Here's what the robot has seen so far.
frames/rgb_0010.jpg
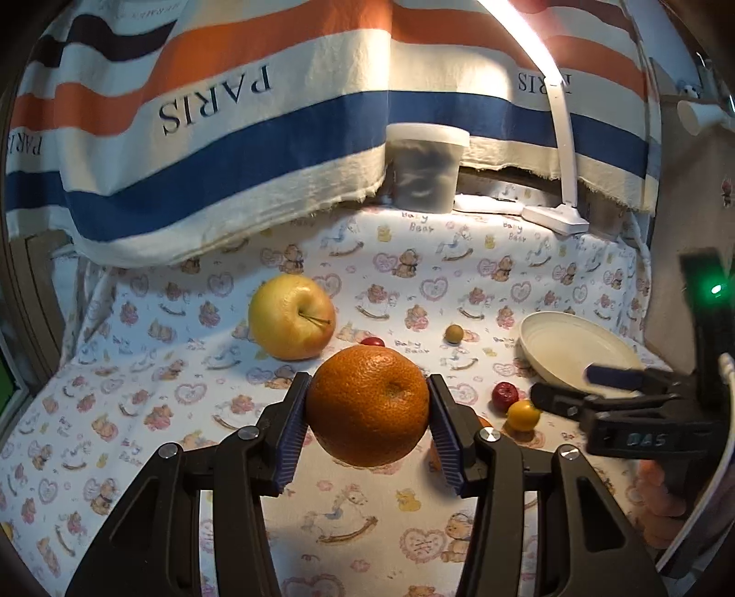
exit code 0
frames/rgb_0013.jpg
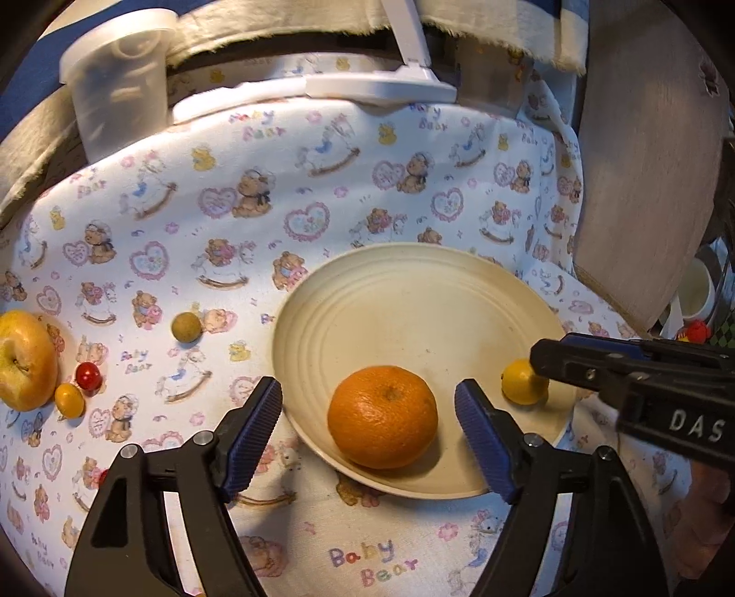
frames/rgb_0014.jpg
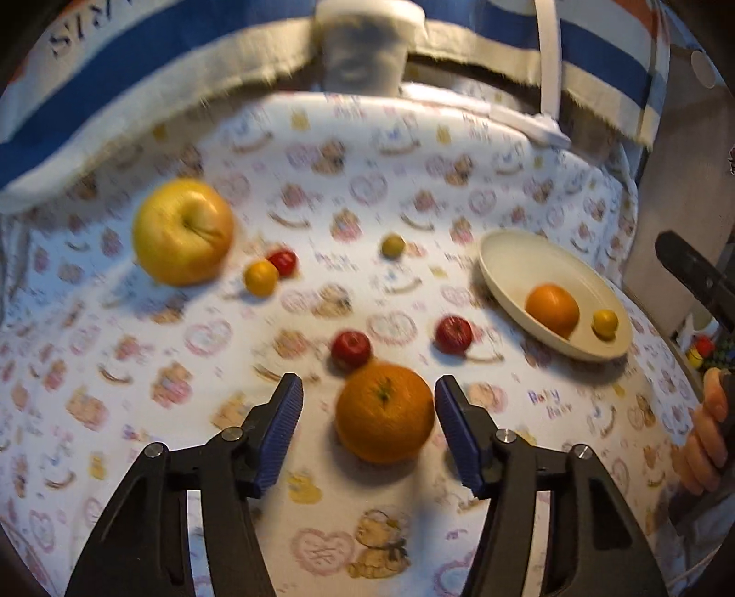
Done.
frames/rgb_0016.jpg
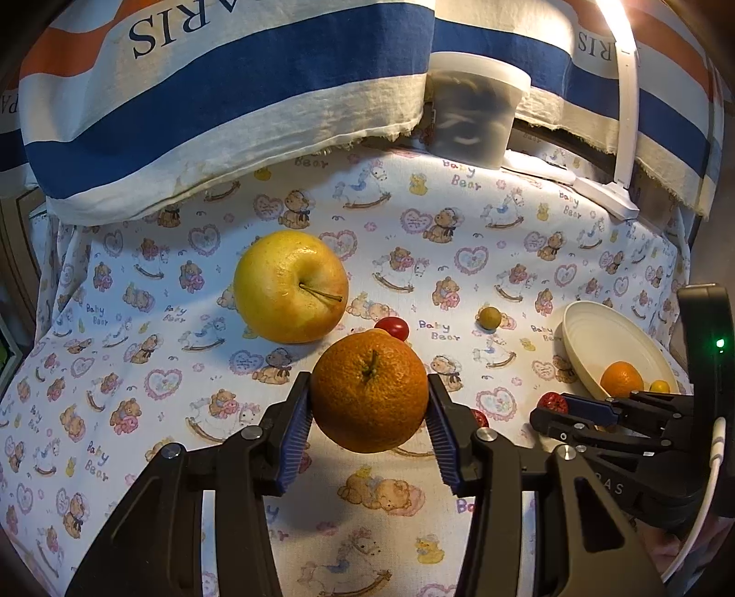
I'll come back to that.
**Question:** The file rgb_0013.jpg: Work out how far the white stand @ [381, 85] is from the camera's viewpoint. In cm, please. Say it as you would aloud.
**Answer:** Fifteen centimetres.

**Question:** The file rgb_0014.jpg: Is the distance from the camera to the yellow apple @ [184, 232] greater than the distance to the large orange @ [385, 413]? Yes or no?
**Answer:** Yes.

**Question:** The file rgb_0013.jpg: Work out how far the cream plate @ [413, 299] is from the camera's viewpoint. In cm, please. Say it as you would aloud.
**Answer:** Twenty-two centimetres.

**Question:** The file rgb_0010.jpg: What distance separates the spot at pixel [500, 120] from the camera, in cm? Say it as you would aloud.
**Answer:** Thirty centimetres.

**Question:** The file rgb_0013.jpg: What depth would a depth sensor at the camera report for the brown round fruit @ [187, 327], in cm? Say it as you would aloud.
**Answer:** Eighteen centimetres.

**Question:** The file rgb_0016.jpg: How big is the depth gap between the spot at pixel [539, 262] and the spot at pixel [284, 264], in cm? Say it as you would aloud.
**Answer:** Eight centimetres.

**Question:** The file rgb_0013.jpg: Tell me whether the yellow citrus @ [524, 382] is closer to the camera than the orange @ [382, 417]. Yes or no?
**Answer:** No.

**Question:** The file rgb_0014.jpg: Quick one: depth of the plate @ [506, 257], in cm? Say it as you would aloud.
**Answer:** Twenty-eight centimetres.

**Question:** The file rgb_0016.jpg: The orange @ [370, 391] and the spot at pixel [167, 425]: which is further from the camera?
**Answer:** The spot at pixel [167, 425].

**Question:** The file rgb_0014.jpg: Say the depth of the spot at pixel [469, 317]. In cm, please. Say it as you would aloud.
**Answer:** Twenty-two centimetres.

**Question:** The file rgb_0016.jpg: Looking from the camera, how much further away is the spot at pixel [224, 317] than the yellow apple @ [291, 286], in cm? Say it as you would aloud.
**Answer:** Six centimetres.

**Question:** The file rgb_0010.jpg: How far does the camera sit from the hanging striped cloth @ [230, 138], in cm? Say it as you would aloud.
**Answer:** Twenty-two centimetres.

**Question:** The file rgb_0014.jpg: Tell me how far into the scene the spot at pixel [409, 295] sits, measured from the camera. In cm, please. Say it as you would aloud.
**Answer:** Twenty-three centimetres.

